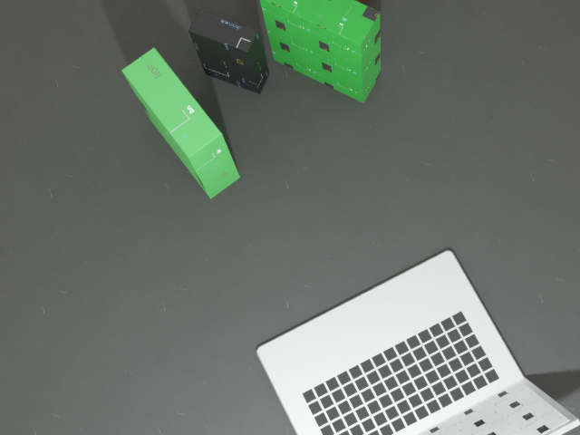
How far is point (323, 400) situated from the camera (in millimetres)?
1513

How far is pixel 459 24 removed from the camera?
1.674 meters

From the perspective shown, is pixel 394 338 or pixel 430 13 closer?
pixel 394 338

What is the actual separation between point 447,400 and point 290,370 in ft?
0.756

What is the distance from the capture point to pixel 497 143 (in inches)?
63.49

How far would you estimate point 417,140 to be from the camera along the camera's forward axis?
1.625m

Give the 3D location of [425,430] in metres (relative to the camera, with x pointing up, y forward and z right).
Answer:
(-0.304, 1.486, 0.193)

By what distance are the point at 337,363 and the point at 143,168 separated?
438 mm

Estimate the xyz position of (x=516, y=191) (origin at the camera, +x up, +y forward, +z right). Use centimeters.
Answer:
(3.9, 158.9, 34.4)

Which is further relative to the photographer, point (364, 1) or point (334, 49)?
point (364, 1)

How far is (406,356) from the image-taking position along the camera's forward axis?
152.0cm

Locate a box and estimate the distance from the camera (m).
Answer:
[229, 51], 1.546 m

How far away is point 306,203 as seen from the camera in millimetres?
1612

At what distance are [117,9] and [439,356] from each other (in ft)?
2.546

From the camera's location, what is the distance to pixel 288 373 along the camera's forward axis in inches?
60.20

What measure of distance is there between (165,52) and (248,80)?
0.552 ft

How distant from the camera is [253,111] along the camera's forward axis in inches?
65.46

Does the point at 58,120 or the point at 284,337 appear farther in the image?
the point at 58,120
